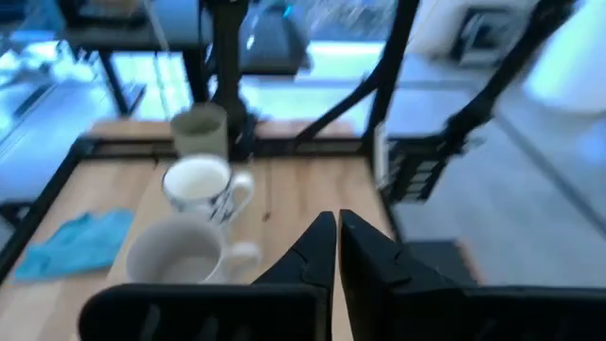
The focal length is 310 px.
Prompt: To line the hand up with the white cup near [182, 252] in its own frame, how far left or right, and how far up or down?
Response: It's 16.8cm left and 17.0cm down in the gripper's frame.

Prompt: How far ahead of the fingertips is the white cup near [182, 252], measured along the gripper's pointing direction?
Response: It's 23.2cm.

